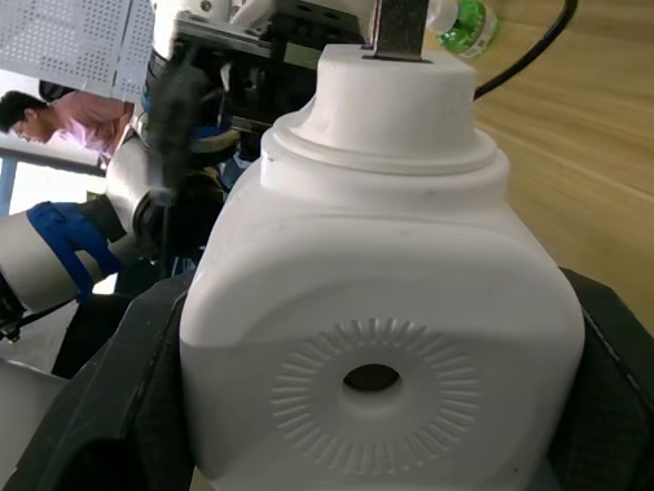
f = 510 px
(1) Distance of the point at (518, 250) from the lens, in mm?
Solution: roughly 65 mm
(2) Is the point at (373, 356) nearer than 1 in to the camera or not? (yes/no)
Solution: no
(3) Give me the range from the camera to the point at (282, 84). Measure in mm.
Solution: roughly 181 mm
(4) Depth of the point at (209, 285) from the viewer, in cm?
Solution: roughly 6.5 cm
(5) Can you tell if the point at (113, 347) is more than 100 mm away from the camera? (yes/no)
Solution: no
